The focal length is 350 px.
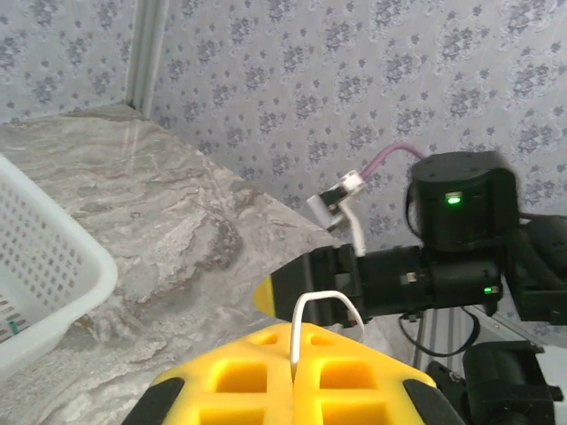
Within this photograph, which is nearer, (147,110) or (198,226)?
(198,226)

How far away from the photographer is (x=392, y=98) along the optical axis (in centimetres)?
57.7

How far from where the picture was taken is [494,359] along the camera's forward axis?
33.8cm

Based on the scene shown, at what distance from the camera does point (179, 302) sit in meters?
0.410

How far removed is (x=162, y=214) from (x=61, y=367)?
0.803 feet

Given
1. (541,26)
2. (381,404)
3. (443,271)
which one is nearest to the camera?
(381,404)

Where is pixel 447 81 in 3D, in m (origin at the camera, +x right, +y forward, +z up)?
(0.248, 0.534, 0.205)

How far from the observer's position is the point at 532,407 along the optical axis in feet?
0.979

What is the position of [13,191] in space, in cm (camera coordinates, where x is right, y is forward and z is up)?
(-25.7, 32.2, 2.0)

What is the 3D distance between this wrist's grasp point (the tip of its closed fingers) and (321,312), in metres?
0.186

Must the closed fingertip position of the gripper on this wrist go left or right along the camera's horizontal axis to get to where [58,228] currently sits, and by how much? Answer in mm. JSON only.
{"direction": "left", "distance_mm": 203}

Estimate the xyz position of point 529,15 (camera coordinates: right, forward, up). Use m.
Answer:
(0.328, 0.467, 0.268)

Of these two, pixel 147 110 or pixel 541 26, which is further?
pixel 147 110

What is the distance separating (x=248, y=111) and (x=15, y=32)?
14.81 inches

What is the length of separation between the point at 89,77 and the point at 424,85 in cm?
60.4

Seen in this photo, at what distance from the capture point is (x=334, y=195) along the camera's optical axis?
0.317 m

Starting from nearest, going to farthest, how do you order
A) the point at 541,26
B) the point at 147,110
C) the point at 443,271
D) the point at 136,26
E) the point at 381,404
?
the point at 381,404 → the point at 443,271 → the point at 541,26 → the point at 136,26 → the point at 147,110

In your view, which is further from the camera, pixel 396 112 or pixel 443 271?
pixel 396 112

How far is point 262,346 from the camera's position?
77 millimetres

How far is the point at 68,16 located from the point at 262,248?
19.28 inches

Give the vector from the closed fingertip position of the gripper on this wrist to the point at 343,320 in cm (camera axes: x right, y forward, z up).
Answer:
(4.4, 19.2, -5.4)

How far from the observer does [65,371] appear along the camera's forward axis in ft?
1.016

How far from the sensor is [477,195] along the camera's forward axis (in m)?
0.233

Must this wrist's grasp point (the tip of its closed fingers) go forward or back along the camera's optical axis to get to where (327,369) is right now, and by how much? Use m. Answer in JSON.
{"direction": "back", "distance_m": 0.022}

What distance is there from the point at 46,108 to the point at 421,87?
2.110 feet

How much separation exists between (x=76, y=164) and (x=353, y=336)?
1.574 ft

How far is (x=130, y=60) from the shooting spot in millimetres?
711
